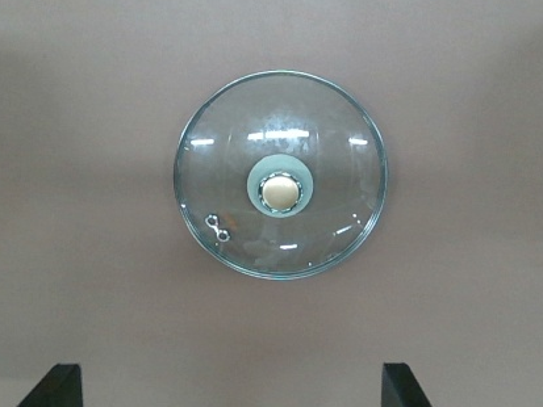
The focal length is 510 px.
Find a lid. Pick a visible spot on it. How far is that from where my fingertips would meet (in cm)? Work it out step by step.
Where the fingertips would meet: at (233, 375), depth ≈ 16.4 cm
Lid: at (280, 164), depth ≈ 53.6 cm
Ahead = object depth − fingertip depth = 53.6 − 16.4 = 37.2 cm
Right of the fingertips ≈ 2.6 cm
Down from the fingertips ≈ -8.1 cm
Distance = √(ahead² + right² + down²) = √(37.2² + 2.6² + (-8.1)²) = 38.2 cm
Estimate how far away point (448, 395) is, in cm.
63.3
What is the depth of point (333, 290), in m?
0.606
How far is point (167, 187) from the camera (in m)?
0.580
